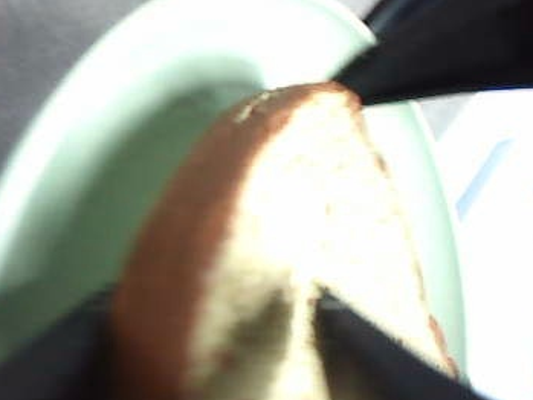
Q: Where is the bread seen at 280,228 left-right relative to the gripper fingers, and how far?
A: Probably 1.2 cm right.
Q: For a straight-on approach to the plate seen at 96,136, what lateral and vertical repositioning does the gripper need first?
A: 2.4 cm left and 2.7 cm up, then it's aligned.
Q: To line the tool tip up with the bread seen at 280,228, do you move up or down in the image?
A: Go up to aim at the bread seen at 280,228.
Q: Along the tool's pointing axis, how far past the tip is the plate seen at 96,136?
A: Approx. 2.3 cm.
